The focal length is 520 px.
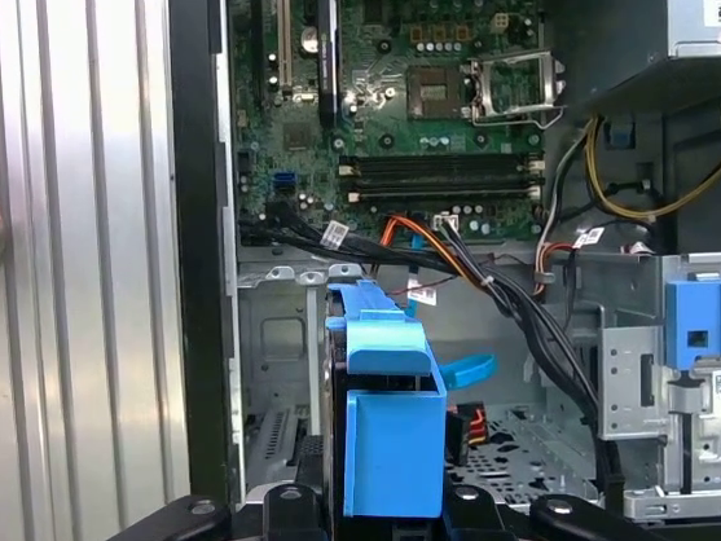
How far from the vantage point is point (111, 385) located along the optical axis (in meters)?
0.421

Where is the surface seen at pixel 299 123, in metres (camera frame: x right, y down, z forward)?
(-0.048, -0.115, 0.399)

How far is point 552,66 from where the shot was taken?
39.0cm

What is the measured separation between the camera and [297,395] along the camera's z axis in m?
0.426

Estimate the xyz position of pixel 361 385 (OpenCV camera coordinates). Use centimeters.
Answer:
(0.0, 2.4, 10.9)

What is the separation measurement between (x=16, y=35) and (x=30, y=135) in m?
0.082

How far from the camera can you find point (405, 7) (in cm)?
40.3

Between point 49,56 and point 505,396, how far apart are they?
474mm

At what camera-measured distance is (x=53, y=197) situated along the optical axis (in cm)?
40.9

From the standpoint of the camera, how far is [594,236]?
346mm

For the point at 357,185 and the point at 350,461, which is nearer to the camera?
the point at 350,461

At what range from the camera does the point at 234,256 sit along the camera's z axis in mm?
256

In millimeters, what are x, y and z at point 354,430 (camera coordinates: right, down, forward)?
(-1, 32, 104)

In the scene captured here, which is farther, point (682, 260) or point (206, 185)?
point (682, 260)

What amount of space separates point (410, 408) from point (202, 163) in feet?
0.601

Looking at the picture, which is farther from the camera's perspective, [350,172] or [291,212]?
[350,172]

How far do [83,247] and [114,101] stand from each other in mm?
123

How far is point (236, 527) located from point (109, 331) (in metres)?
0.361

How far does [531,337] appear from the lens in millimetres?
330

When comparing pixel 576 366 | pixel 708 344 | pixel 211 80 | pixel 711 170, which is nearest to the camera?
pixel 211 80

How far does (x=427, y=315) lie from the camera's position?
0.436 m

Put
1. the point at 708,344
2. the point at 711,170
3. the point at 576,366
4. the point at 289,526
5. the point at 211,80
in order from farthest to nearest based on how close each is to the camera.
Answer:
the point at 711,170 → the point at 576,366 → the point at 708,344 → the point at 211,80 → the point at 289,526

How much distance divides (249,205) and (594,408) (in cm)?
27.6
